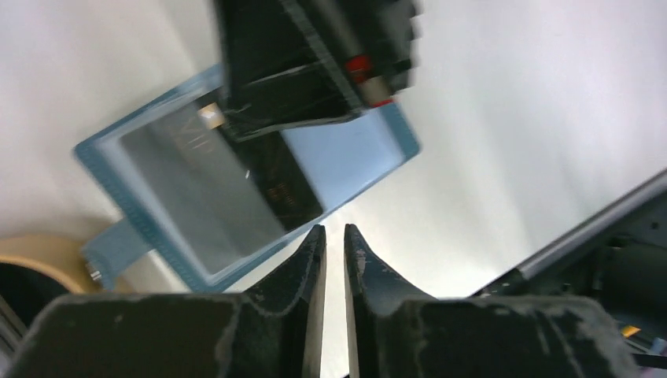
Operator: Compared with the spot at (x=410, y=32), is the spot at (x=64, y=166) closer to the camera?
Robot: Nope.
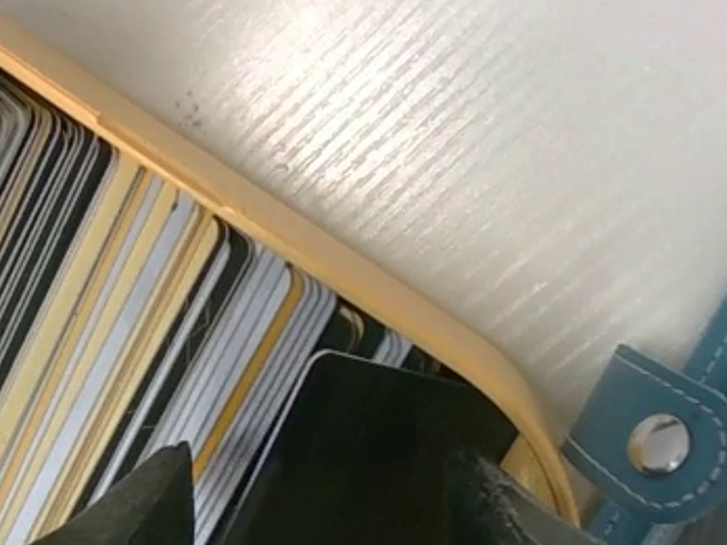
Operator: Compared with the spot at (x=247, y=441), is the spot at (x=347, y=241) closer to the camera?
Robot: Nope.
